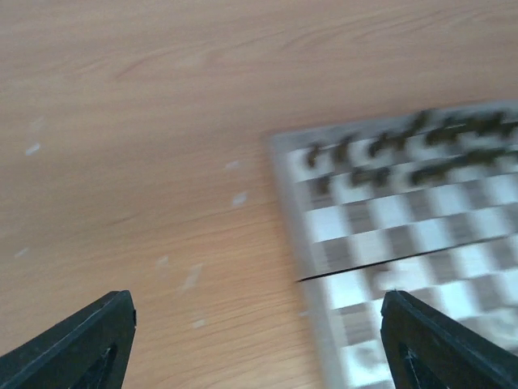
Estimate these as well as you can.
Operator: Looking down from my wrist, is the board seen at (360, 237) off to my left? True or false?
Robot: false
Operator: Question for the scene: gripper goes 8.8 centimeters ahead in its facing direction — is the board seen at (360, 237) still beyond it? True or false?
Robot: true
